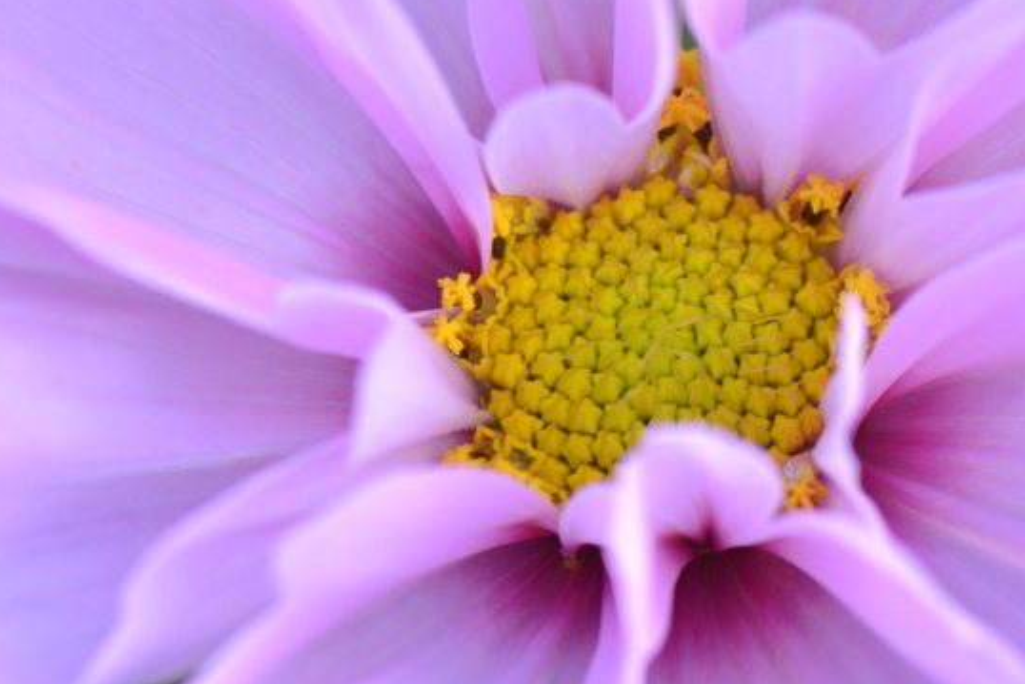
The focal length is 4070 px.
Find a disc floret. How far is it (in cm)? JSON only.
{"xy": [652, 315], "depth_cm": 16.7}
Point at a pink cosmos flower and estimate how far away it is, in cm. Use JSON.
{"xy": [629, 265], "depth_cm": 16.9}
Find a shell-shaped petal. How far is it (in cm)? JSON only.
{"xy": [98, 69], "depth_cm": 16.6}
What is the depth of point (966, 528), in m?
0.159
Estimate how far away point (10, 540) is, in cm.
15.7
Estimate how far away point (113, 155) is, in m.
0.166
